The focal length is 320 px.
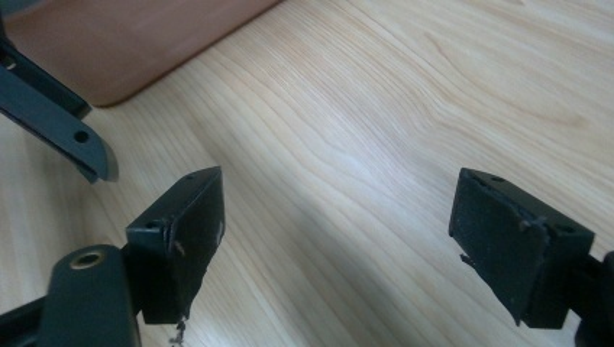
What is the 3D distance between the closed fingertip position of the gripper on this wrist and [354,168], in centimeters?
5.3

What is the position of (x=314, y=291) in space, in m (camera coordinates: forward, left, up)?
(0.137, -0.004, -0.052)

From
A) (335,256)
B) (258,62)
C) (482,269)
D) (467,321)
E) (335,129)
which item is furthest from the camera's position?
(258,62)

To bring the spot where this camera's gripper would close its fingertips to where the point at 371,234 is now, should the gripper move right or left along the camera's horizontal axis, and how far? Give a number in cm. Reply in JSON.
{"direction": "right", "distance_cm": 2.1}

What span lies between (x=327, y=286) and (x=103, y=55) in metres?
0.188

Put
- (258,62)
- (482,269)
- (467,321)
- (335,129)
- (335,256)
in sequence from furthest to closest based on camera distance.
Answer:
(258,62), (335,129), (335,256), (467,321), (482,269)

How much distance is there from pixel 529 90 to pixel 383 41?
89mm

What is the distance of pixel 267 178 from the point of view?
6.65 inches

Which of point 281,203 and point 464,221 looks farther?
point 281,203

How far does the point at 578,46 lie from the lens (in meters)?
0.174

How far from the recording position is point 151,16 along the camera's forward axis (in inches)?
7.51

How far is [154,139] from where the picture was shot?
19.8 cm

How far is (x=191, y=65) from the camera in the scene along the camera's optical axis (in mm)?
226

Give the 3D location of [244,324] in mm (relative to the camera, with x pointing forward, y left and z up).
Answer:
(135, 27, -66)

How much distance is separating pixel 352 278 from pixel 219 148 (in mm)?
105

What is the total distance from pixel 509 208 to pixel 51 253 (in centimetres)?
21.4

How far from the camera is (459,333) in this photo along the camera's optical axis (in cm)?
12.0

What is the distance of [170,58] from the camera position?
0.714 ft

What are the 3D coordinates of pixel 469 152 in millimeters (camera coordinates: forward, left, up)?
(155, -81, 10)

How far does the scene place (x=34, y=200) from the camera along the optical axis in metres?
0.192

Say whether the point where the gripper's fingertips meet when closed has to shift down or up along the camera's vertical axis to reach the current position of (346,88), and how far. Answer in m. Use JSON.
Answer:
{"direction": "up", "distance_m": 0.057}

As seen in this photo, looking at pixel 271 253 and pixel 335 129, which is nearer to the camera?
pixel 271 253

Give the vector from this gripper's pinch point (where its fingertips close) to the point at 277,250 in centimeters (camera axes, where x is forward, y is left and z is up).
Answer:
(3.6, 2.3, -3.0)

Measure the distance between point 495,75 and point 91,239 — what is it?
0.241 meters

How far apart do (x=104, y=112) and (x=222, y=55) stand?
9.1cm

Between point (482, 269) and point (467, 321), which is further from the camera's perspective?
point (467, 321)

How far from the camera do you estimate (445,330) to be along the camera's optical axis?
0.121 meters
